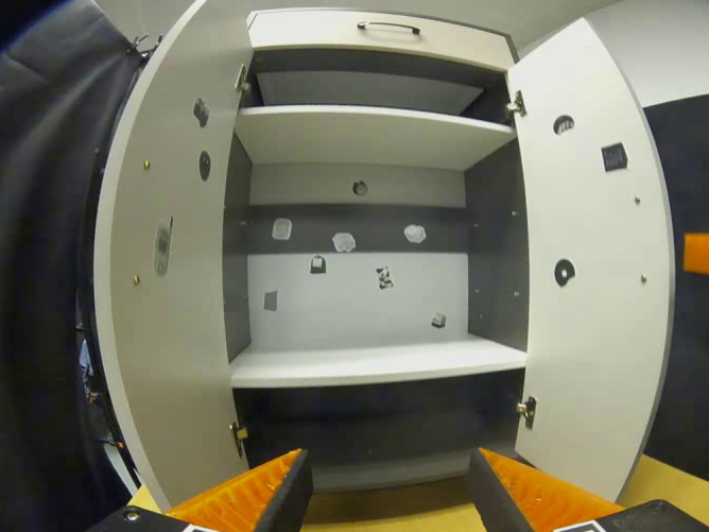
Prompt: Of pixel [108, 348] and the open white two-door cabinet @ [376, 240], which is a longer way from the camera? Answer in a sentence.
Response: Of pixel [108, 348] and the open white two-door cabinet @ [376, 240], the one farther from the camera is the open white two-door cabinet @ [376, 240].

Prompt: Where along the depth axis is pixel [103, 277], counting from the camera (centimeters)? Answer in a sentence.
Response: From where the picture was taken, pixel [103, 277] is about 17.0 centimeters away.

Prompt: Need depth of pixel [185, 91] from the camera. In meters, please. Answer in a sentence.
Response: Along the camera's viewing axis, pixel [185, 91] is 0.250 meters out.

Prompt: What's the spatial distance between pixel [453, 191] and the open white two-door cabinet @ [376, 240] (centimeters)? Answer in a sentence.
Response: Measured point to point, pixel [453, 191] and the open white two-door cabinet @ [376, 240] are 22.5 centimeters apart.

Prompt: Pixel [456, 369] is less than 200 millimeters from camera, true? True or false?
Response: False

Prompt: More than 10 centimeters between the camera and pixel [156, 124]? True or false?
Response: True

